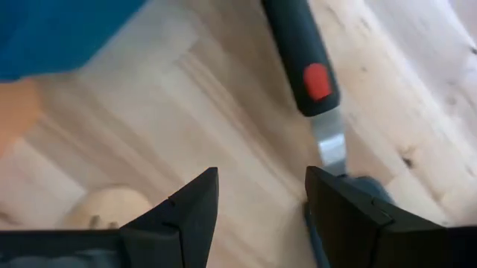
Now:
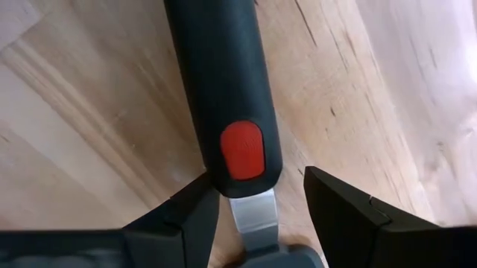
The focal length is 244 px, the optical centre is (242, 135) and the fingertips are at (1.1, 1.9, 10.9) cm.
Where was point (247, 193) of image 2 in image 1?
[322, 109]
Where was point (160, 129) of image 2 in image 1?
[259, 93]
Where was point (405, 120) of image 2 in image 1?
[417, 67]
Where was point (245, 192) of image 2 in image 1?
[321, 109]
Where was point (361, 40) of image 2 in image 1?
[372, 21]
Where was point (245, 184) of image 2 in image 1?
[320, 103]
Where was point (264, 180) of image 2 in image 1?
[331, 100]
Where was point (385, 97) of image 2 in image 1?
[398, 54]
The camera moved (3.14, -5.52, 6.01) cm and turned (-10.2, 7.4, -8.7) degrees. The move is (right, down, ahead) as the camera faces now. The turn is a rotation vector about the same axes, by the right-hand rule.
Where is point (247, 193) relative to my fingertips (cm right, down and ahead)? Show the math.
Same point in image 1: (322, 109)
Lens distortion: small
Corrected for the turn = (322, 109) rotated by (10.2, -7.4, 8.7) degrees = (297, 76)
Shift in y = 76 − 193 = -117 px
Pixels from centre = 76 − 135 = -59 px
Depth = (focal length × move down − pixels from centre × move ahead) ÷ shift = (244 × (-5.52) − (-59) × 6.01) ÷ (-117) = (-1346.88 − (-354.59)) ÷ (-117) = -992.29 ÷ (-117) = 8.5 cm
Right of the camera = (x − centre x) × depth ÷ focal length = (247 − 242) × 8.5 ÷ 244 = 0.2 cm
Down from the camera = (y − centre y) × depth ÷ focal length = (193 − 135) × 8.5 ÷ 244 = 2.0 cm
Offset = (right, down, depth) − fingertips = (0.2, 2.0, 8.5) − (1.1, 1.9, 10.9) = (-0.9, 0.1, -2.4) cm
Is that point where the fingertips would close? yes
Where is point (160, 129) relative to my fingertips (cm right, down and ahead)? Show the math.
Same point in image 1: (259, 93)
Lens distortion: small
Corrected for the turn = (259, 93) rotated by (10.2, -7.4, 8.7) degrees = (237, 47)
Shift in y = 47 − 129 = -82 px
Pixels from centre = 47 − 135 = -88 px
Depth = (focal length × move down − pixels from centre × move ahead) ÷ shift = (244 × (-5.52) − (-88) × 6.01) ÷ (-82) = (-1346.88 − (-528.88)) ÷ (-82) = -818 ÷ (-82) = 10.0 cm
Right of the camera = (x − centre x) × depth ÷ focal length = (160 − 242) × 10.0 ÷ 244 = -3.4 cm
Down from the camera = (y − centre y) × depth ÷ focal length = (129 − 135) × 10.0 ÷ 244 = -0.2 cm
Offset = (right, down, depth) − fingertips = (-3.4, -0.2, 10.0) − (1.1, 1.9, 10.9) = (-4.5, -2.1, -0.9) cm
Is that point where the fingertips would close? no
